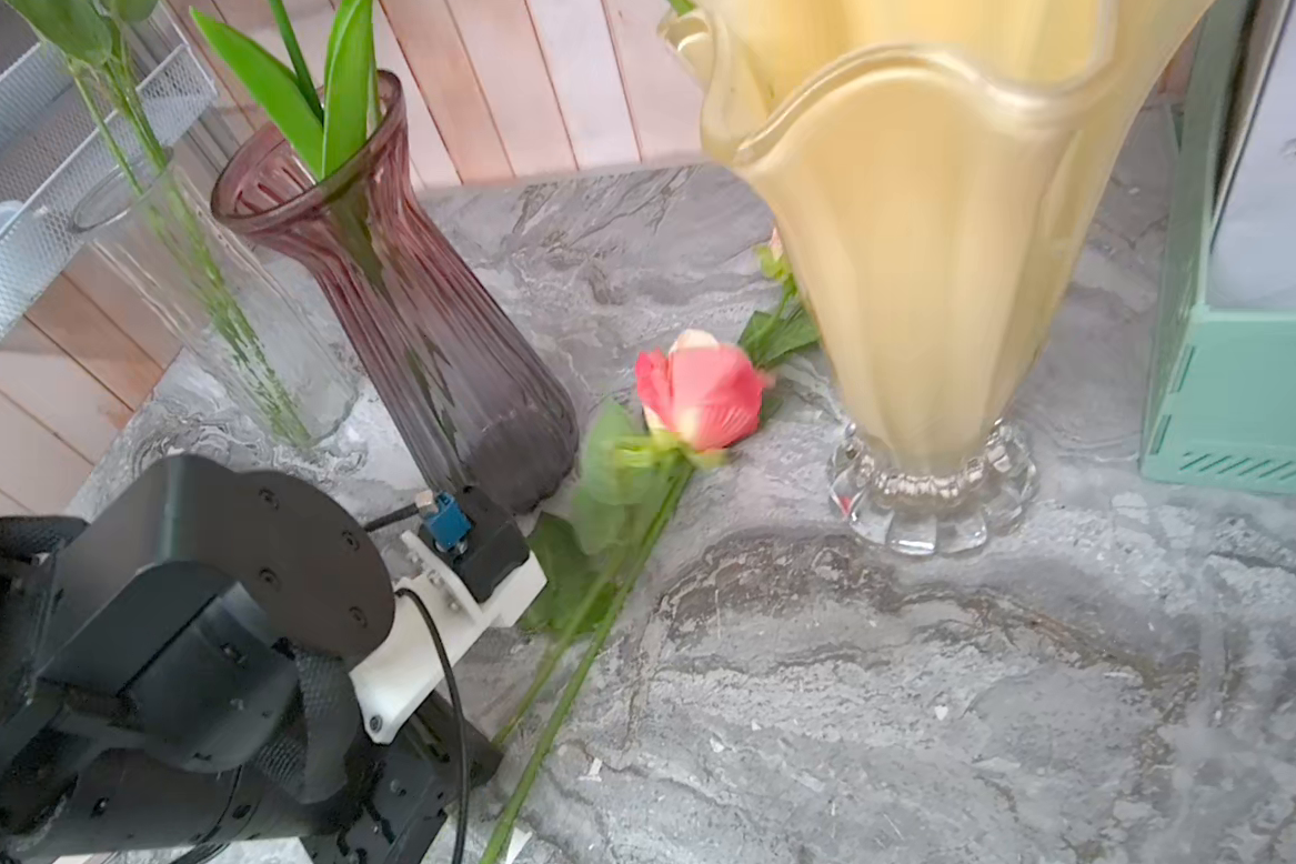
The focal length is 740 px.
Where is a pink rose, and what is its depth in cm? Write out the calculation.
Position in the image: (702, 388)
Edge pixels: (637, 363), (758, 418)
Size in the image = sqrt((758 - 637)**2 + (418 - 363)**2) = 133 px
Real size ~ 6.9 cm
Distance = focal length * real size / size in the image = 740 * 6.9 / 133 = 38.4 cm
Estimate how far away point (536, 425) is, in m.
0.418
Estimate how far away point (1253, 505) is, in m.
0.314
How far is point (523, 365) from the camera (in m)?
0.397
